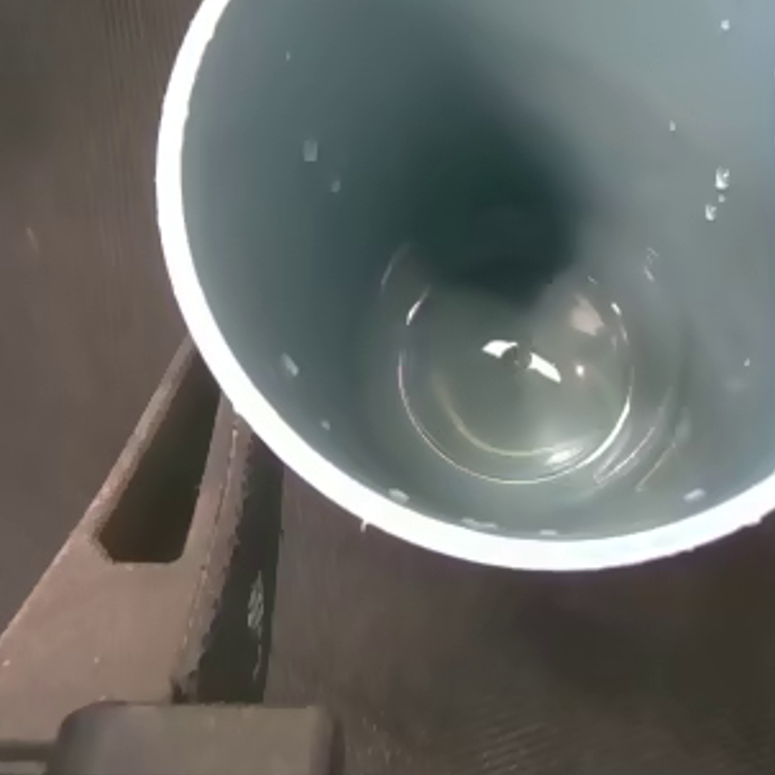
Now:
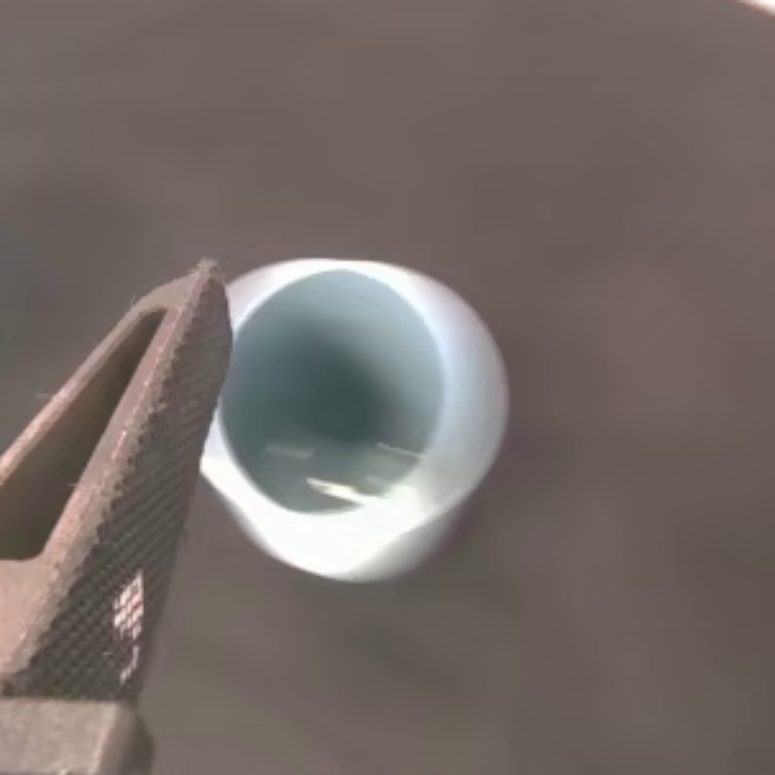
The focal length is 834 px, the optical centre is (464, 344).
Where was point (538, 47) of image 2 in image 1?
out of view
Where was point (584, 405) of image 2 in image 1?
out of view
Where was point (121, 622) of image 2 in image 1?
on the gripper
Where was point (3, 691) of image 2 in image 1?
on the gripper
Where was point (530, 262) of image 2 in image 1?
out of view
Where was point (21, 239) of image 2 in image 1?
out of view
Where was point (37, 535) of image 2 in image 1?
on the gripper
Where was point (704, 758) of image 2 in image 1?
out of view
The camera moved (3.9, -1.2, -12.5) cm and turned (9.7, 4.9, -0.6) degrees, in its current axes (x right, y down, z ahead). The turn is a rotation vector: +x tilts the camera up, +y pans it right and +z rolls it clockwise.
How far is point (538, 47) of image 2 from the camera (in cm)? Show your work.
Same point in image 1: out of view, so can't triangulate
Estimated depth ~ 39.0 cm
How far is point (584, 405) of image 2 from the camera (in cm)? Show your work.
Same point in image 1: out of view, so can't triangulate
Estimated depth ~ 32.3 cm
